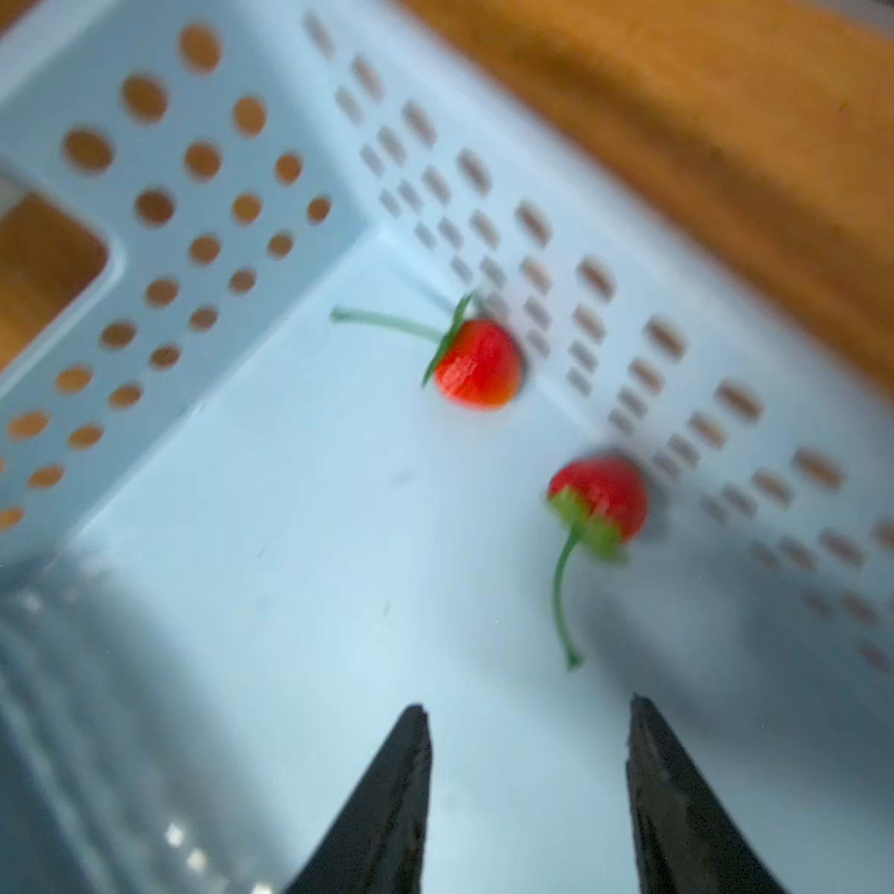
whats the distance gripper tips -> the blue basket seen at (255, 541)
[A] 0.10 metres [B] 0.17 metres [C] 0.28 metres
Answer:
A
